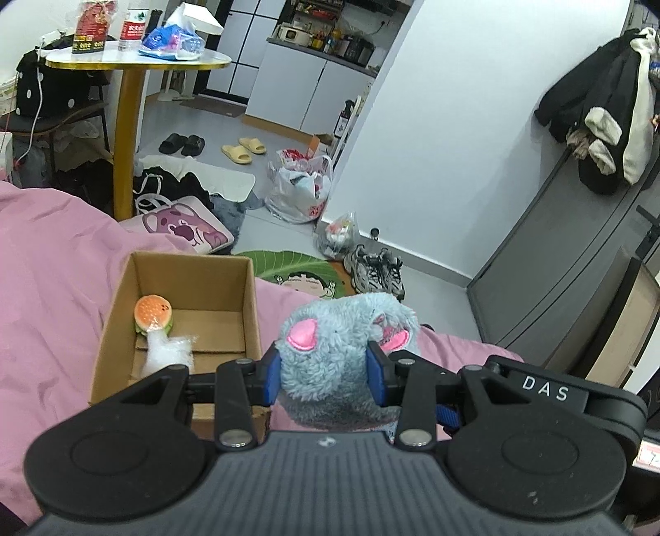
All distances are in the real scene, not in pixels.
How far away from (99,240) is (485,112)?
1.367m

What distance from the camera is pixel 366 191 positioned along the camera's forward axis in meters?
1.340

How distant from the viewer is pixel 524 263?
1.238 m

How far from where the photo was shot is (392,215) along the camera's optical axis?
55.37 inches

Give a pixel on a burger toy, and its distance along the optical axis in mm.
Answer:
(154, 316), 320 mm

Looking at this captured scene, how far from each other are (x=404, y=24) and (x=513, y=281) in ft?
4.171

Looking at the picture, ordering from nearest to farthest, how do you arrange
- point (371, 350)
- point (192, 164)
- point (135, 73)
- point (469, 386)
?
point (469, 386) < point (371, 350) < point (135, 73) < point (192, 164)

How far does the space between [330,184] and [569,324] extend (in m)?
1.232

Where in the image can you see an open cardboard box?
(243,313)

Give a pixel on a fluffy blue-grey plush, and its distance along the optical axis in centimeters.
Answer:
(330, 330), 13.7 centimeters

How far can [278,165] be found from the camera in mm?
1609

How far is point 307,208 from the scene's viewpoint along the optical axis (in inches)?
55.06

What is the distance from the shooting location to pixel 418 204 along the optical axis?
1.358 m

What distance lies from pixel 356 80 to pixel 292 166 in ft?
3.983

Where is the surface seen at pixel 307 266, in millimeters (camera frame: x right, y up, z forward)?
(-74, 36, 1268)

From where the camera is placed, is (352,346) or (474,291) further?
(474,291)

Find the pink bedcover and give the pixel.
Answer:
[54, 268]

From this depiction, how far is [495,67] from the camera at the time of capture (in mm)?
887

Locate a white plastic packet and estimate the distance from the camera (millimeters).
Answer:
(169, 351), 292 millimeters

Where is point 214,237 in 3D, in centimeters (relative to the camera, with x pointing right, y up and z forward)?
(-40.9, 14.0, 108.1)

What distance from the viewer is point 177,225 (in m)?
1.000

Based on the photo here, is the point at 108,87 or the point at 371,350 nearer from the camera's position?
the point at 371,350

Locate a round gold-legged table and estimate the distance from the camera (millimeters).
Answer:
[128,124], 706 millimeters
